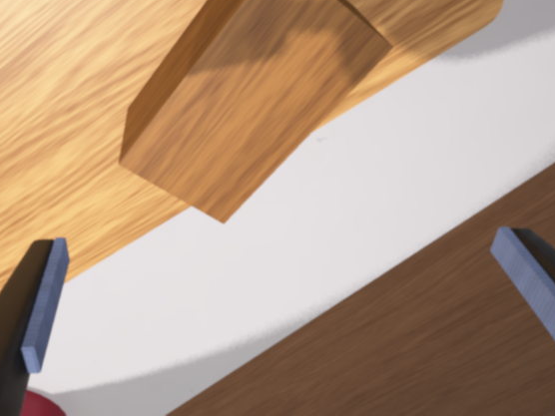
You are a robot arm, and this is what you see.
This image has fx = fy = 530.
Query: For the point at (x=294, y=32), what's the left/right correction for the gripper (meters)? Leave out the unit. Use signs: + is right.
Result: 0.013
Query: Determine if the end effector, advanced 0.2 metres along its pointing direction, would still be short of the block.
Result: No
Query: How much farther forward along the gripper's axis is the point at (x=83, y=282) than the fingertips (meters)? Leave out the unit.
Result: 0.120
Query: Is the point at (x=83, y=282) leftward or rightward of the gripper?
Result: left
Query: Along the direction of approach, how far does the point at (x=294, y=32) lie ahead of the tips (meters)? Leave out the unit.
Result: 0.073
